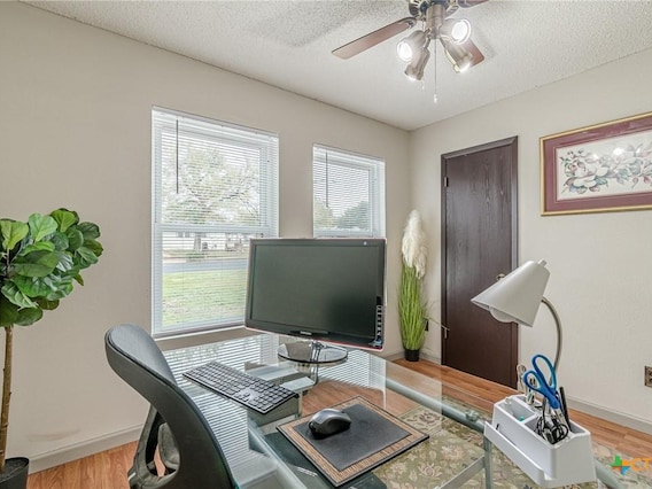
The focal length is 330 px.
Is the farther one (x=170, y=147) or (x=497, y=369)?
(x=497, y=369)

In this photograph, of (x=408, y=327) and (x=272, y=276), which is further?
(x=408, y=327)

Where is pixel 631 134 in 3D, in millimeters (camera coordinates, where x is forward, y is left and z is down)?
(2093, -2033, -728)

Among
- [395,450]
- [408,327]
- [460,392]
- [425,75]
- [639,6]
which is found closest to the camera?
[395,450]

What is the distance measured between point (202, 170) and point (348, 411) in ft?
6.17

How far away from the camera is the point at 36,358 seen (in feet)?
5.89

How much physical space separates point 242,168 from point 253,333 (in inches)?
49.6

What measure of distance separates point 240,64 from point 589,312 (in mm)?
3041

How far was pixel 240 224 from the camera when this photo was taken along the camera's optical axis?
250cm

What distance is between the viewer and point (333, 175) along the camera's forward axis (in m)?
3.05

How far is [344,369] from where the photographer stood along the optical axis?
152 centimetres

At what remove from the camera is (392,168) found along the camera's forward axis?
345cm

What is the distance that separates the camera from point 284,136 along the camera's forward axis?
266 cm

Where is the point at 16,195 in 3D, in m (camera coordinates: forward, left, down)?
(1.77, 1.58, -0.25)

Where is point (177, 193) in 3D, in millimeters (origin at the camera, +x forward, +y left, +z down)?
(2251, 987, -341)

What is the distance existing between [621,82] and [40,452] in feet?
13.6

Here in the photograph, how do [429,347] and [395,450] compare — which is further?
[429,347]

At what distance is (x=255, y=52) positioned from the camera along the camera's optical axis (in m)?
2.16

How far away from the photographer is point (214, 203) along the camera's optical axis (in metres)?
2.39

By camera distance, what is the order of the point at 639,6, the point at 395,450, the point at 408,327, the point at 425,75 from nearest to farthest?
the point at 395,450
the point at 639,6
the point at 425,75
the point at 408,327

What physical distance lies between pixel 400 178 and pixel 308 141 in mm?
1208

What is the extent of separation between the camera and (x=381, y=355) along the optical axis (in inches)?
130

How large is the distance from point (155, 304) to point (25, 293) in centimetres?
85
